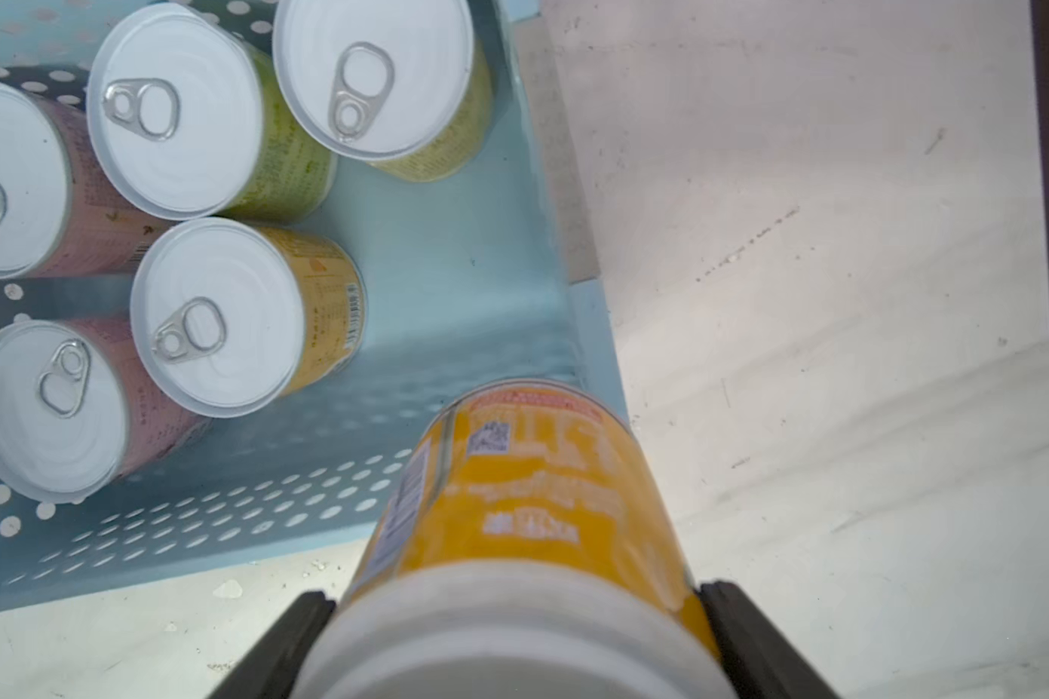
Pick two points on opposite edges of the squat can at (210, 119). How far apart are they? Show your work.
Real size ~ 7.9 cm
Edge pixels: (115, 185), (274, 76)
Size in the image = sqrt((274 - 115)**2 + (185 - 76)**2) = 193 px
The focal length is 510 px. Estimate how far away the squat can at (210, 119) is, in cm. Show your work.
Distance = focal length * real size / size in the image = 510 * 7.9 / 193 = 20.9 cm
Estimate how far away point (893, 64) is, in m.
0.224
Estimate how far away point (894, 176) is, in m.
0.229
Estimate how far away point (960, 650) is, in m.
0.247
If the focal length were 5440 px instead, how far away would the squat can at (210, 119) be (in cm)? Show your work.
Distance = focal length * real size / size in the image = 5440 * 7.9 / 193 = 222.7 cm
